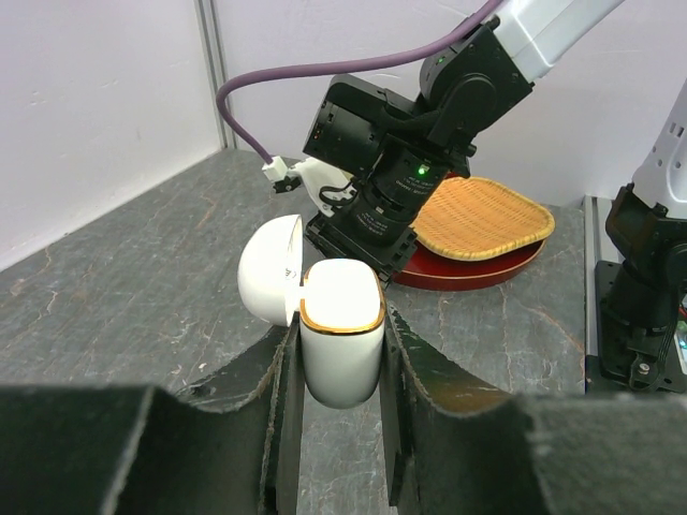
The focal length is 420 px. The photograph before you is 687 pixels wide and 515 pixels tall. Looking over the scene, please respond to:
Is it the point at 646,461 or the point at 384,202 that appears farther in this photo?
the point at 384,202

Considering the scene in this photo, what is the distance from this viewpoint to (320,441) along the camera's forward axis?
35.4 cm

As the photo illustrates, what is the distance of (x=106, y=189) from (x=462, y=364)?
24.91 inches

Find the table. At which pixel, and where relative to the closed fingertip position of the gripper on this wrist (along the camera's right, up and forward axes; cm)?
(129,279), offset (-28.0, -0.8, 38.5)

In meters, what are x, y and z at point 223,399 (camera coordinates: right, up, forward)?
(-0.021, -0.023, 0.069)

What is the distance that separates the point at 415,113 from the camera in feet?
1.08

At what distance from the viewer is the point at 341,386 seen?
0.11 metres

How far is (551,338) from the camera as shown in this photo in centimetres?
44.8

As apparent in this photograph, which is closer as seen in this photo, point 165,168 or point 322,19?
point 322,19

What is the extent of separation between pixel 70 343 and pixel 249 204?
1.107ft

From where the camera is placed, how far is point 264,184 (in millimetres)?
758

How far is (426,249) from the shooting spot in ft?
1.86

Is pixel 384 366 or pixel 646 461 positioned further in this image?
pixel 384 366

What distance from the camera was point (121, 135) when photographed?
0.70m

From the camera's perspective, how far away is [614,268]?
53.0 centimetres

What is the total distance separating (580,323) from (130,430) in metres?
0.52

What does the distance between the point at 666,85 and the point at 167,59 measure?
0.81 meters

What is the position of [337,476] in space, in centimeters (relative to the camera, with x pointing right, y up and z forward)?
(-1.0, -17.2, 33.0)
